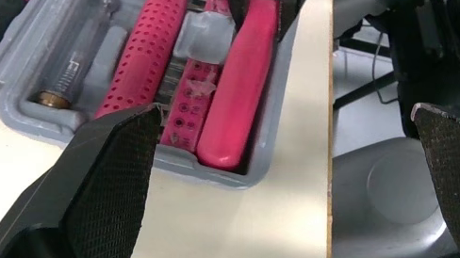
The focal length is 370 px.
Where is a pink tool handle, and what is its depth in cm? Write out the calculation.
Position in the image: (228, 124)
Endpoints: (220, 75), (261, 89)
Size in the image = sqrt((261 - 220)**2 + (89 - 75)**2) = 43 px
Real size ~ 2.0 cm
Depth = focal length * real size / size in the image = 370 * 2.0 / 43 = 17.2 cm
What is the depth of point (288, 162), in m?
0.18
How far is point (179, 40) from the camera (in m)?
0.19
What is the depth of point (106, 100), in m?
0.17
